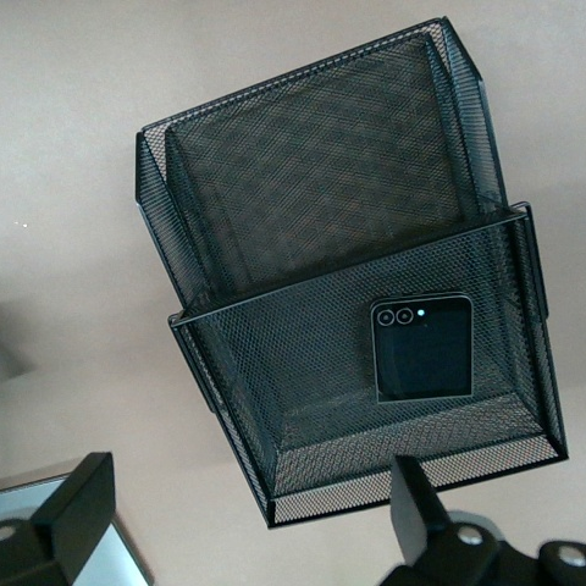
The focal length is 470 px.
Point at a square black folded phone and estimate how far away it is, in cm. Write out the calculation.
Position in the image: (423, 347)
Opposite edges: (374, 351), (473, 344)
Size in the image = sqrt((473 - 374)^2 + (351 - 344)^2) = 99 px
Real size ≈ 7.0 cm
Distance from the camera = focal length * real size / size in the image = 470 * 7.0 / 99 = 33.2 cm
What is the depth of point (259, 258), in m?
0.474
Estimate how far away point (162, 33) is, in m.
0.408
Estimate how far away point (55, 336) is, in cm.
51.4
